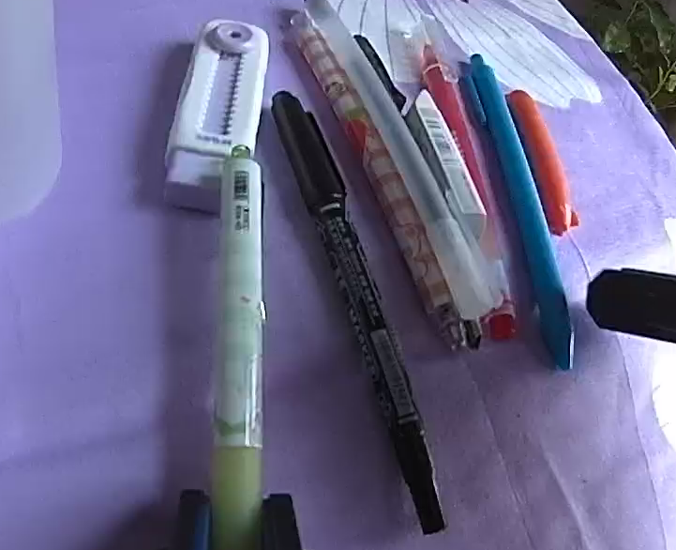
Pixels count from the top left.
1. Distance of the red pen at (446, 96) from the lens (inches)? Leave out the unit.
8.4
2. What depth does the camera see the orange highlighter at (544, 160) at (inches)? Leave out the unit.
8.3
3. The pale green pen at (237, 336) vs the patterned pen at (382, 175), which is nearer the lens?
pale green pen
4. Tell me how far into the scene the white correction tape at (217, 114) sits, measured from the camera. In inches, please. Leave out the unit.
6.3
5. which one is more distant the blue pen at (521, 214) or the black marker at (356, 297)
blue pen
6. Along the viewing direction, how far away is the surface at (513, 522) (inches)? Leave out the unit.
5.6
